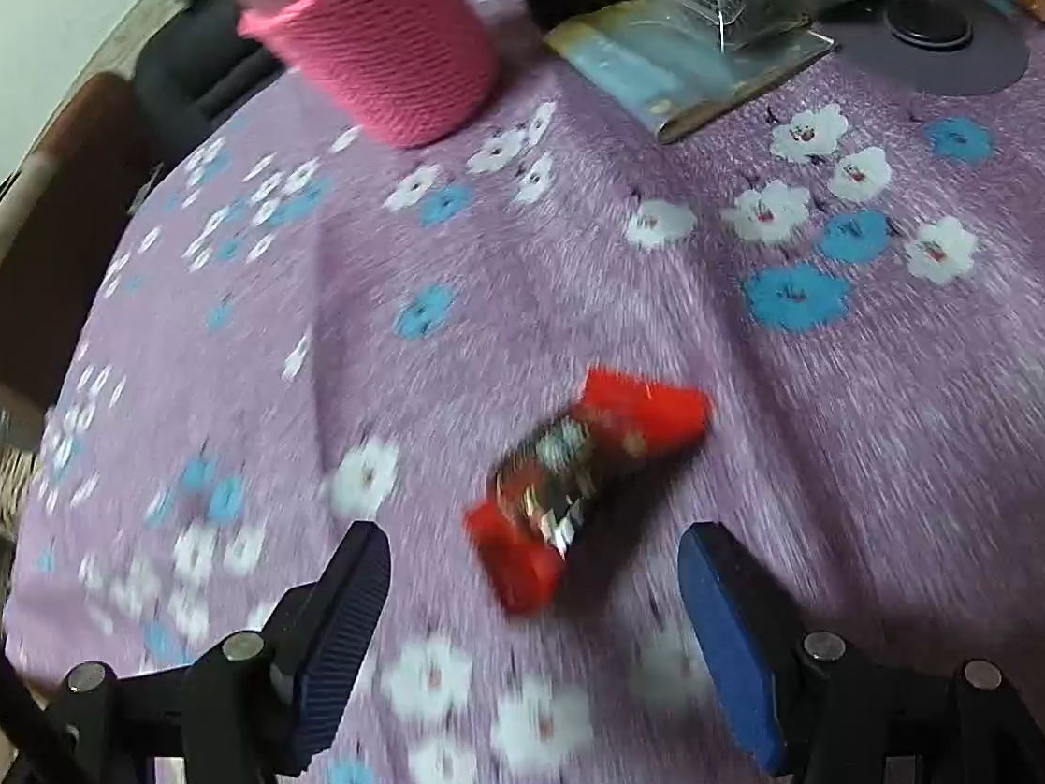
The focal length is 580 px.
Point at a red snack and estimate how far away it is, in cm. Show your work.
Pixel: (625, 423)
Edges: (486, 572), (661, 384)
Size in pixels = √((661 − 486)² + (572 − 384)²) = 257 px
Real size ≈ 5.8 cm
Distance = focal length × real size ÷ size in pixels = 580 × 5.8 ÷ 257 = 13.1 cm
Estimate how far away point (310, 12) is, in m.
0.169
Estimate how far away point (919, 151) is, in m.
0.126
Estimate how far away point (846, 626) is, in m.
0.093
